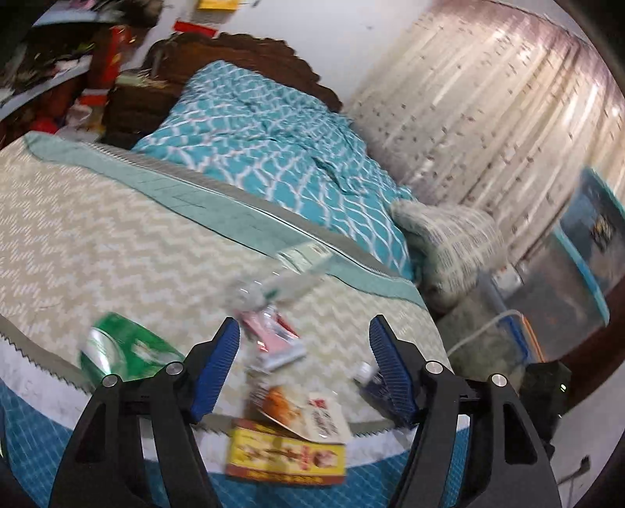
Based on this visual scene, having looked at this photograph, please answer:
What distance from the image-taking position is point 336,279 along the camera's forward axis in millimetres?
473

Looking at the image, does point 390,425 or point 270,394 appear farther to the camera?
point 390,425

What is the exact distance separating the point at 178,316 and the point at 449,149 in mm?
1706

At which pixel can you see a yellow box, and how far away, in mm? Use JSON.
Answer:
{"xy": [287, 457], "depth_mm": 168}

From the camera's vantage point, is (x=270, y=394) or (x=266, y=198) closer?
(x=270, y=394)

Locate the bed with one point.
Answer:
(98, 242)

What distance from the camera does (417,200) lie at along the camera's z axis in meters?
1.475

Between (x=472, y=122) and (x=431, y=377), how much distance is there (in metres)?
1.772

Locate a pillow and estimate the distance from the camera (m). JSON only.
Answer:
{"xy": [449, 235], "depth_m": 0.714}

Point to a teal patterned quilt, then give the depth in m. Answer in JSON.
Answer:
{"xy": [266, 149], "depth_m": 0.852}

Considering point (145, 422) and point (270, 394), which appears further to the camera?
point (270, 394)

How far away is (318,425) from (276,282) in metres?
0.181

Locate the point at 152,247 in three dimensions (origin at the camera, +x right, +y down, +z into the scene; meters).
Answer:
(-0.206, -0.019, 0.274)

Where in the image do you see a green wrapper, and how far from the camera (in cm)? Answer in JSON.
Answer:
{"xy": [121, 348], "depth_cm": 13.6}

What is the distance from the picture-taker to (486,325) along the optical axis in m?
0.560

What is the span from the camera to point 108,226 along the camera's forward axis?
241 millimetres

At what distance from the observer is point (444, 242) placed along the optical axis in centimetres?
68.9

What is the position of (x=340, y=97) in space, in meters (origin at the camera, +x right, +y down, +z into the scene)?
(0.337, -1.624, 1.948)

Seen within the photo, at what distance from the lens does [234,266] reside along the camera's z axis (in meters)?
0.348

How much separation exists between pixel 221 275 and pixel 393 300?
1.302 ft

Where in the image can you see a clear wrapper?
[281, 285]

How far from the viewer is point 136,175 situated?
32.7cm

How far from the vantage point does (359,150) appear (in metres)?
1.689
